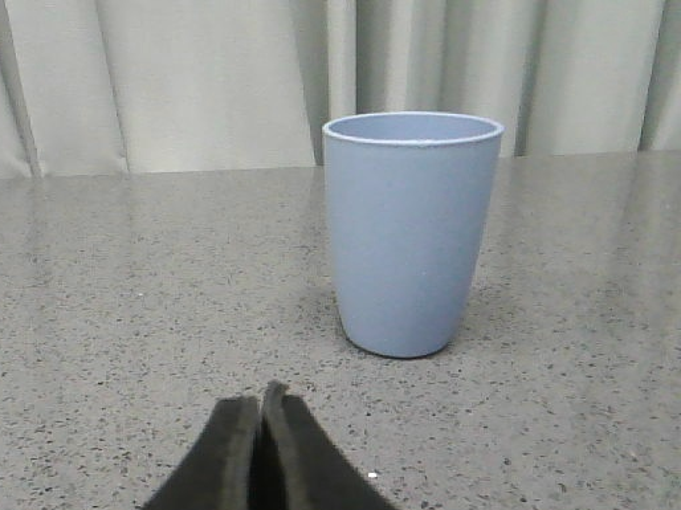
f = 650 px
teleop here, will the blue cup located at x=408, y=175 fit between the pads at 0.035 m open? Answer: no
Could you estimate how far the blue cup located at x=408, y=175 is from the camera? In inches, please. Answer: Somewhere near 10.2 in.
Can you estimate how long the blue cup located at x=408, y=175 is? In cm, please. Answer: About 12.0 cm.
